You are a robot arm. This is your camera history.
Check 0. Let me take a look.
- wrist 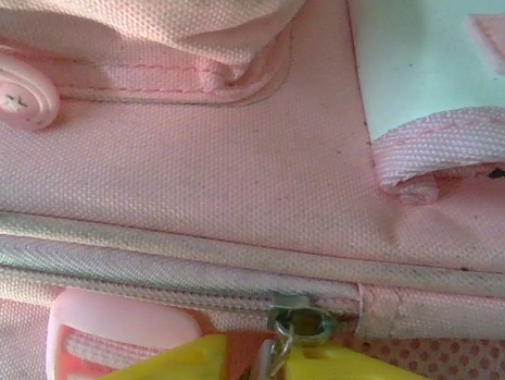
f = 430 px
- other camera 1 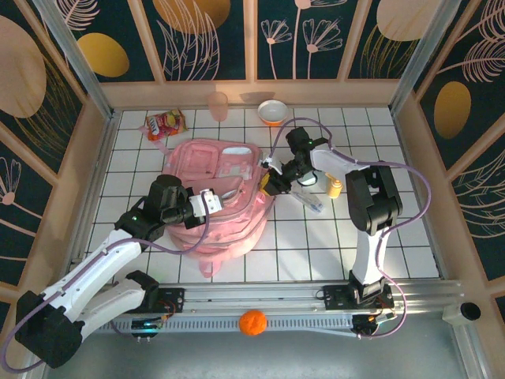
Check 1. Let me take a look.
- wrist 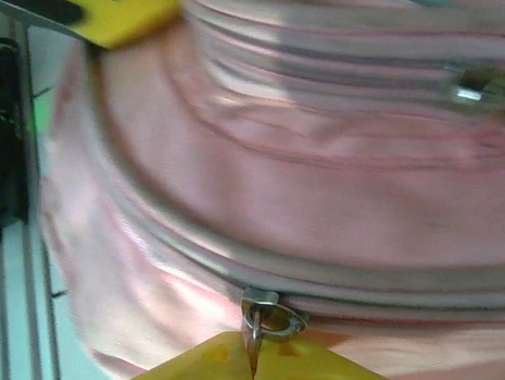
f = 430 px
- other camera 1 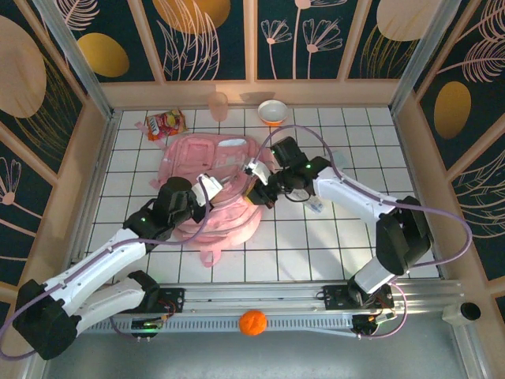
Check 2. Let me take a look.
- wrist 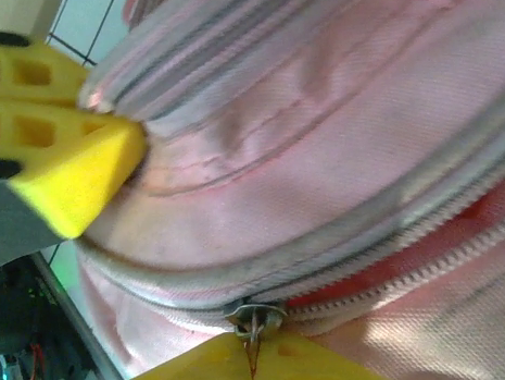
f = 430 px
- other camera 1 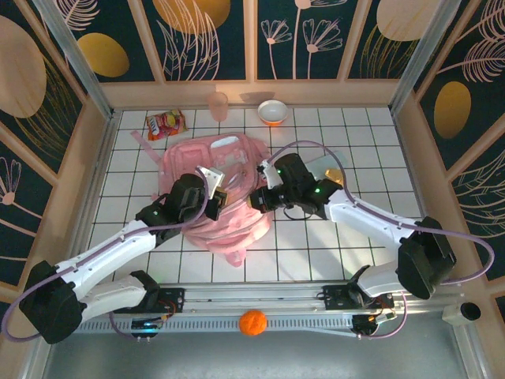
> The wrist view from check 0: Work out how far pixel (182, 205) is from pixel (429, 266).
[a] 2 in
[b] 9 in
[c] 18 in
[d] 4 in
[a] 2 in
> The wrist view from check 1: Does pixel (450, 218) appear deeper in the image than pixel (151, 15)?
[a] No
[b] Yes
[a] No
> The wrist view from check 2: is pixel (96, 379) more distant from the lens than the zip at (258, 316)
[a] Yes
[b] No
[a] Yes
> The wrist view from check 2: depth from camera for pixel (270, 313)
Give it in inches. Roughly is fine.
3 in
